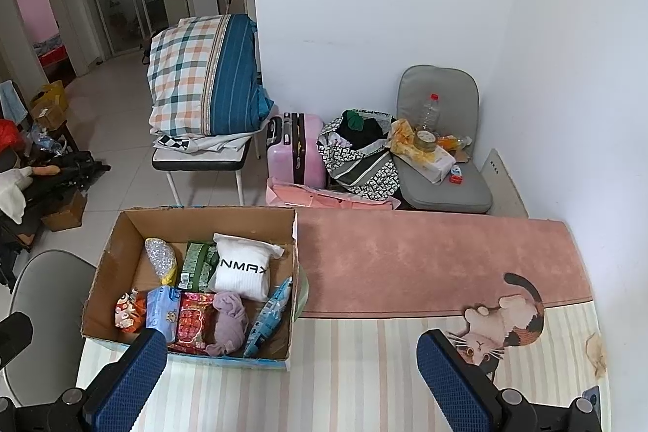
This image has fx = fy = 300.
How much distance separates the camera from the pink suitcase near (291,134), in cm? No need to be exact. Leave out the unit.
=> 113
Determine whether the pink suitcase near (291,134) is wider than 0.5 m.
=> nope
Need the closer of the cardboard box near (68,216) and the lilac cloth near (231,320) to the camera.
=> lilac cloth
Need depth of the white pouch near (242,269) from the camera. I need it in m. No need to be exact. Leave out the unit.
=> 0.49
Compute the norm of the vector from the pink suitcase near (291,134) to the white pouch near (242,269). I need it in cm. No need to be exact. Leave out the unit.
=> 80
